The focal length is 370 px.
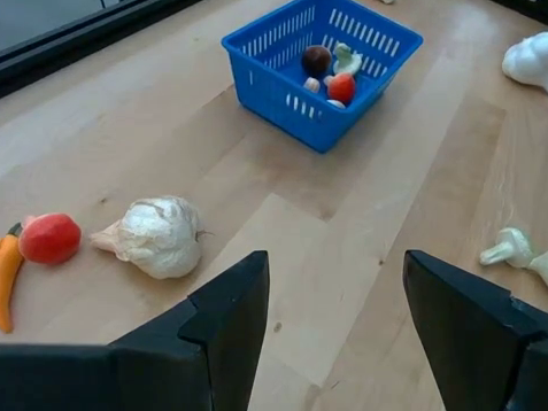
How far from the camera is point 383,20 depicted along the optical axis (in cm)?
33.6

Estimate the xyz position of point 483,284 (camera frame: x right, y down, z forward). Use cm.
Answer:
(4.6, 1.8, 7.9)

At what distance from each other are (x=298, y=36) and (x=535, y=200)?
262 millimetres

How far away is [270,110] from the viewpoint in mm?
301

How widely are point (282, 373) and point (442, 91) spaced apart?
1.082ft

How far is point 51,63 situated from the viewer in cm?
31.3

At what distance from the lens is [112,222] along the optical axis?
24.1cm

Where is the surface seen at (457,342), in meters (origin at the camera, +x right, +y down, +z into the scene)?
(0.038, 0.028, 0.074)

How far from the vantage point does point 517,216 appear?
290 millimetres

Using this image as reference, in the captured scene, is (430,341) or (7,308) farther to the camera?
(7,308)

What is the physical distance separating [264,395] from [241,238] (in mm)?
95

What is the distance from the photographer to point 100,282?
21.7 cm

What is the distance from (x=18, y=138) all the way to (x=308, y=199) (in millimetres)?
206

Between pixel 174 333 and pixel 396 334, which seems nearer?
pixel 174 333

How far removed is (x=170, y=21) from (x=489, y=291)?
398 millimetres

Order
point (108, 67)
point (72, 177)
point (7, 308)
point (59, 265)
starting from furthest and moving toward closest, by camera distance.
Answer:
point (108, 67) → point (72, 177) → point (59, 265) → point (7, 308)

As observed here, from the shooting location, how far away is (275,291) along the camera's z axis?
0.745 feet

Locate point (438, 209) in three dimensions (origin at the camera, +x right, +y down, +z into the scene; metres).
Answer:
(0.129, 0.003, 0.283)

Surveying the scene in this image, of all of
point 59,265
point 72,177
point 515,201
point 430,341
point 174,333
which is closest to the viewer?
point 174,333

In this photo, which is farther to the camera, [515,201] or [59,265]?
[515,201]

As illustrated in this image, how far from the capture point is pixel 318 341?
21.2cm

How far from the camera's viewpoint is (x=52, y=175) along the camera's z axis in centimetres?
25.6

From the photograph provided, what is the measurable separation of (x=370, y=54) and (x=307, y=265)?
0.231m
